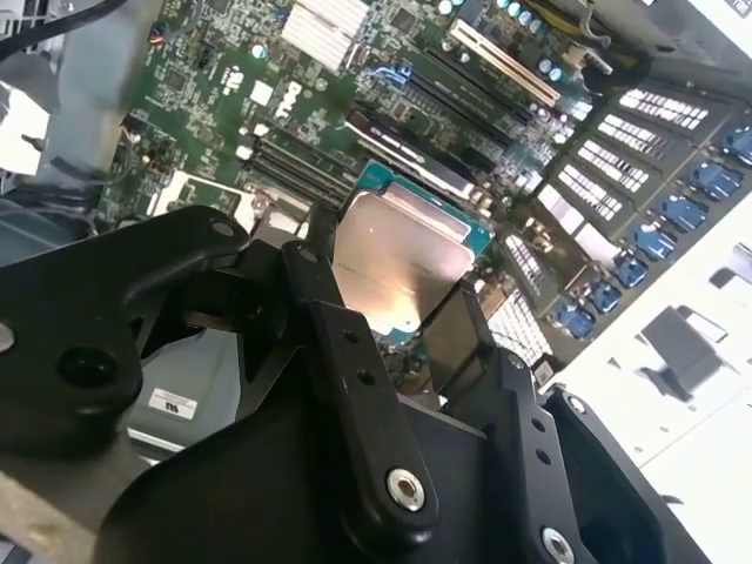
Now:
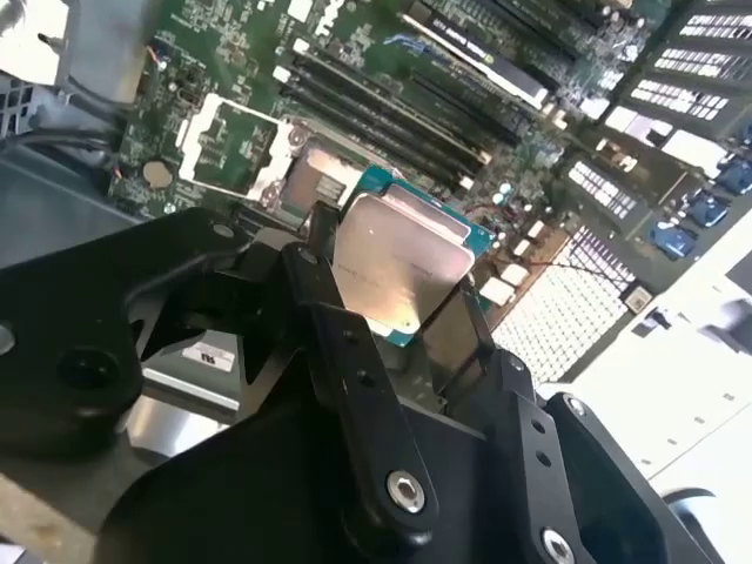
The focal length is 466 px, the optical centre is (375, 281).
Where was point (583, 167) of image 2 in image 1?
[516, 238]
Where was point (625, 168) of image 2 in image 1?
[545, 249]
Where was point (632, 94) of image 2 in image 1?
[559, 176]
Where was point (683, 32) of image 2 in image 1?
[600, 127]
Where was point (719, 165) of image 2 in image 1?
[616, 258]
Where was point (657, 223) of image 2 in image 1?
[563, 306]
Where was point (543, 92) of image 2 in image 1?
[469, 186]
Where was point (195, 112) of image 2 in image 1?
[166, 181]
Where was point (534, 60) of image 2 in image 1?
[473, 143]
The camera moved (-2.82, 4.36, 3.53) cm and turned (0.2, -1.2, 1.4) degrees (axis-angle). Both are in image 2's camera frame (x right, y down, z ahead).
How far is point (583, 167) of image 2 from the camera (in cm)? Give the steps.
Same point in image 1: (516, 238)
Lens distortion: small
Without the rotation = (516, 238) rotated by (-0.2, 1.2, -1.4) degrees = (526, 236)
Shift in y = 236 - 167 = 69 px
Pixels from centre = 236 - 281 = -45 px
Depth = (focal length * move down - pixels from centre * move ahead) / shift = (466 * 4.36 - (-45) * 3.53) / 69 = (2031.76 - (-158.85)) / 69 = 2190.61 / 69 = 31.7 cm
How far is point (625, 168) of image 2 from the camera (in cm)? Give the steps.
Same point in image 1: (545, 249)
Lens distortion: small
Without the rotation = (545, 249) rotated by (-0.2, 1.2, -1.4) degrees = (555, 246)
Shift in y = 246 - 168 = 78 px
Pixels from centre = 246 - 281 = -35 px
Depth = (focal length * move down - pixels from centre * move ahead) / shift = (466 * 4.36 - (-35) * 3.53) / 78 = (2031.76 - (-123.55)) / 78 = 2155.31 / 78 = 27.6 cm
